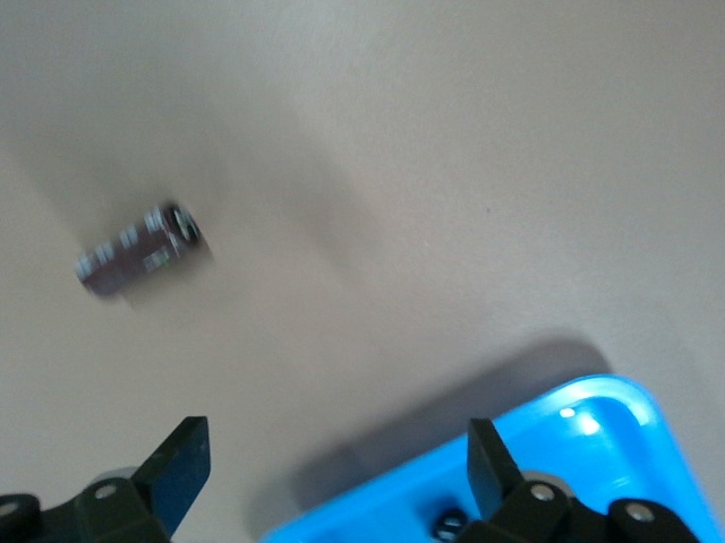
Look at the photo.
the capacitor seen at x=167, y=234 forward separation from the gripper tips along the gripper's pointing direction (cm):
7.5
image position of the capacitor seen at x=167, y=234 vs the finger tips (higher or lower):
higher
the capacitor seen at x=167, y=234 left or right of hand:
left
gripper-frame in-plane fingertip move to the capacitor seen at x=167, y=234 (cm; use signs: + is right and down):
-9.6, -7.8
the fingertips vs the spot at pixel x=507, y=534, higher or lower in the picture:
higher
